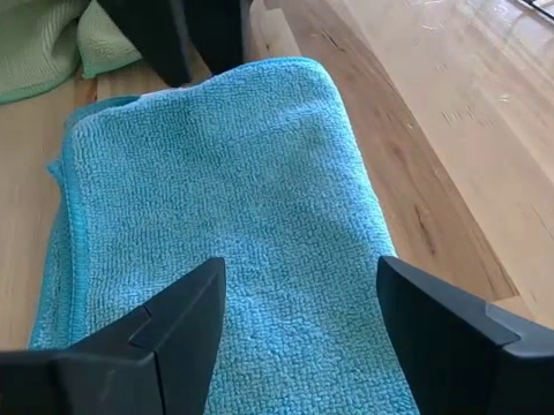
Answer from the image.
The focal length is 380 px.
Point column 169, row 293 vs point column 233, row 323: is the first one farther from the camera? Answer in JSON. -> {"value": false}
Say the depth of point column 470, row 54. In inches, please. Roughly is fine. Answer in JSON. -> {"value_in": 9}
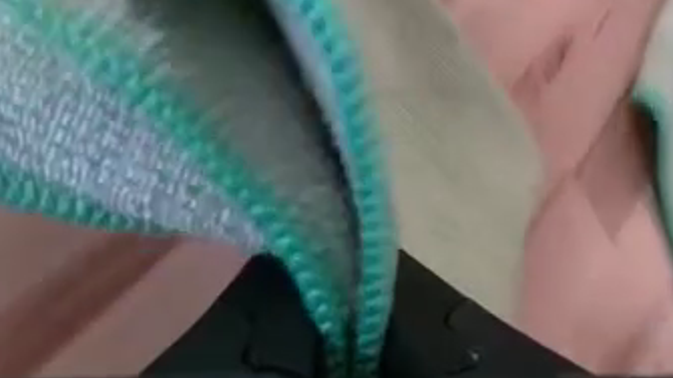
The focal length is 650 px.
Point column 276, row 204 vs point column 593, row 161: is the first one farther from the camera? Answer in JSON. -> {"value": false}
Say the depth of point column 585, row 49. In inches, please. Roughly is fine. Answer in JSON. -> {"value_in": 12}
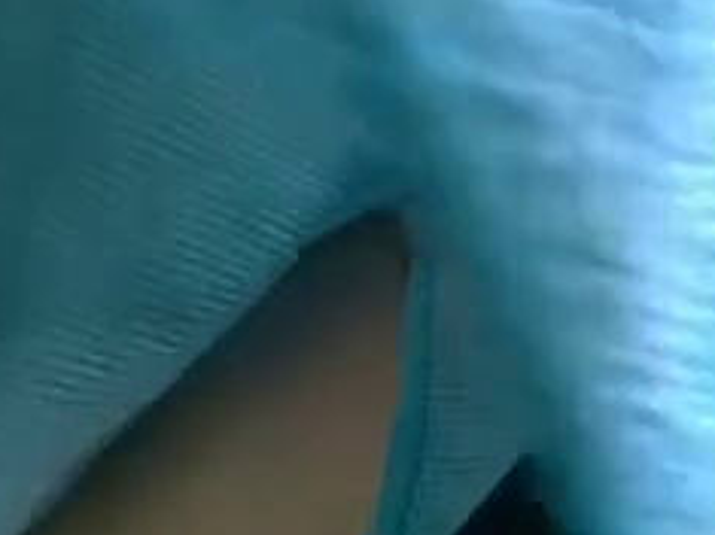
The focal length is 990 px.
Point column 683, row 156 vs point column 108, row 314: is the first one farther from the camera? Answer in JSON. -> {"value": false}
Say the depth of point column 4, row 256. In inches, please. Roughly is fine. Answer in JSON. -> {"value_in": 5}
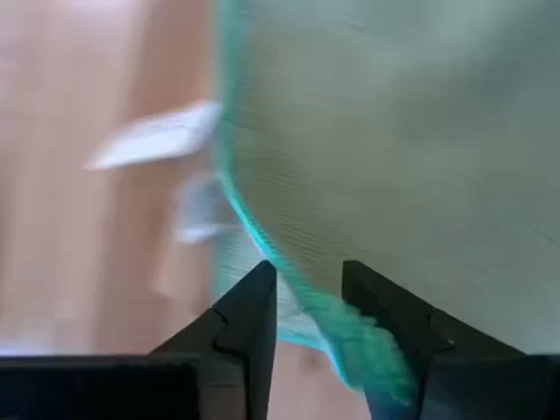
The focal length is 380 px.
Point column 117, row 253 vs point column 307, row 203: is the first one farther from the camera? Answer in JSON. -> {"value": true}
Say the depth of point column 126, row 61. In inches, please. Roughly is fine. Answer in JSON. -> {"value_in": 7}
